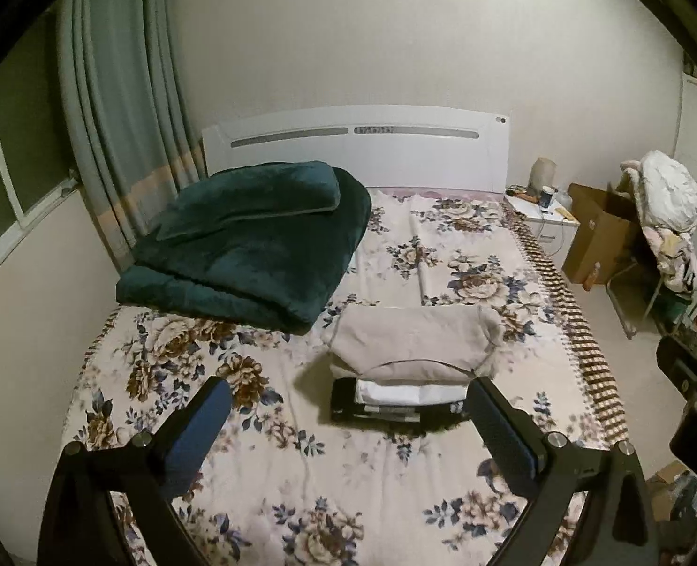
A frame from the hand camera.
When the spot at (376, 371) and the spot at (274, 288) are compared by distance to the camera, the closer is the spot at (376, 371).
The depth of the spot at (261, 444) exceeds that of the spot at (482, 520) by 16 cm.
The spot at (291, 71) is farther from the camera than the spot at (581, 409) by 67 cm.
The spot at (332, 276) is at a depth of 81 cm.
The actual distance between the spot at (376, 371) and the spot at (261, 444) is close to 31 cm.
